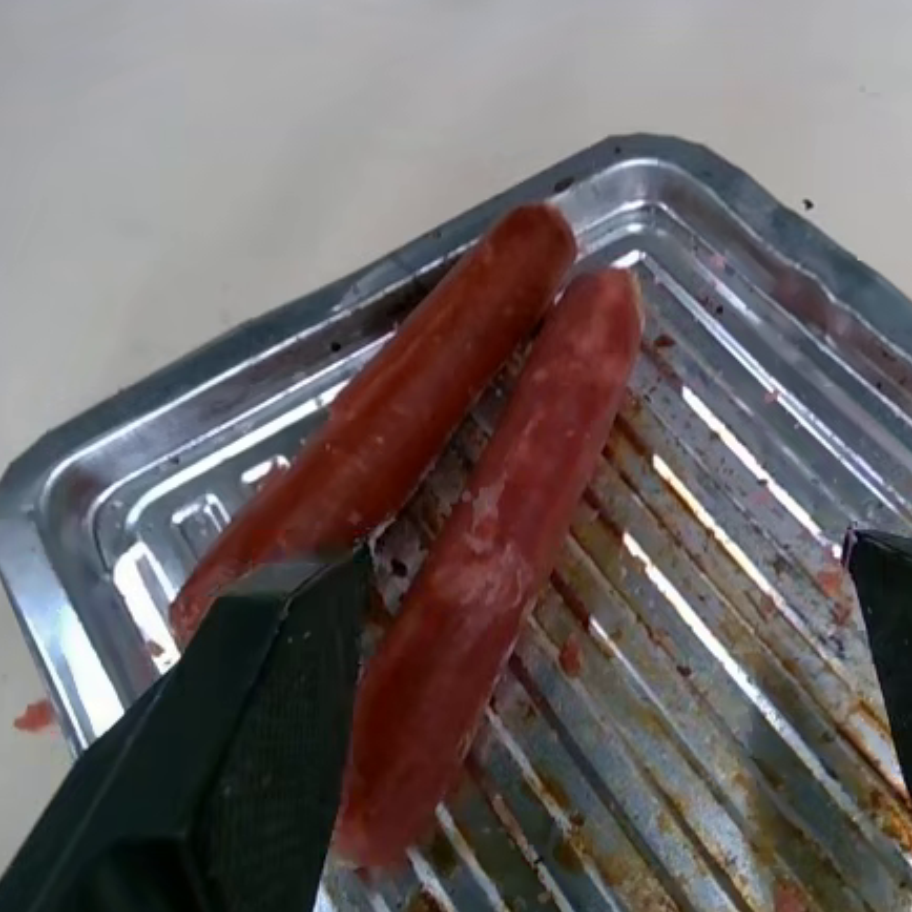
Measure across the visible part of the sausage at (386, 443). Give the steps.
True size ≈ 1.9 cm
Opposite edges: (334, 399), (423, 474)
Size in pixels = √((423 − 334)² + (474 − 399)²) = 116 px
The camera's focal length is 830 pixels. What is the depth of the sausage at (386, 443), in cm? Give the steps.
Distance = focal length × true size / size in pixels = 830 × 1.9 / 116 = 13.6 cm
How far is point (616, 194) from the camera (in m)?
0.161
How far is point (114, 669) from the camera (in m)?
0.120
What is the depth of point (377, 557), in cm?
13.3
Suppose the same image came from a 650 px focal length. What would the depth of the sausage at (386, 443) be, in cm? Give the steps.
Distance = focal length × true size / size in pixels = 650 × 1.9 / 116 = 10.6 cm
